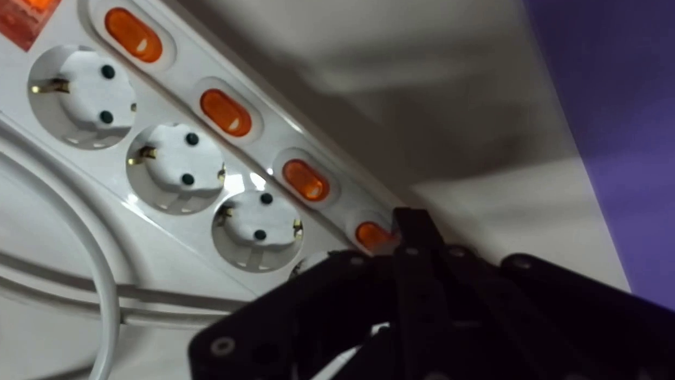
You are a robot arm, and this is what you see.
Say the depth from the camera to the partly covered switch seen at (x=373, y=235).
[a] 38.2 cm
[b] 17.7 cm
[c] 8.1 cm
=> b
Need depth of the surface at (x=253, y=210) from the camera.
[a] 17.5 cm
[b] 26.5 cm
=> a
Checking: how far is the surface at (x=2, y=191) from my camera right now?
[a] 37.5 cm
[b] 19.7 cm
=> b
